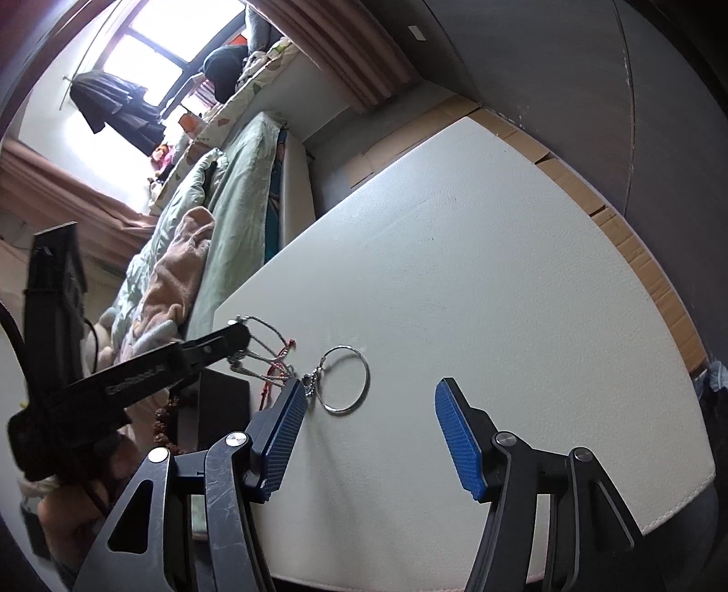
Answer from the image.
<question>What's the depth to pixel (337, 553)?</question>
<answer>About 146 mm</answer>
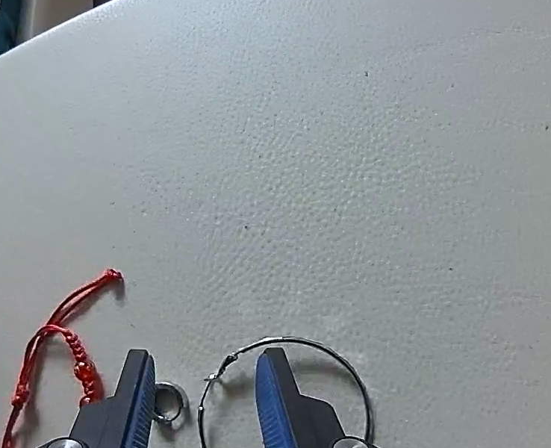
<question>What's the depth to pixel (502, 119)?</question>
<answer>About 137 mm</answer>
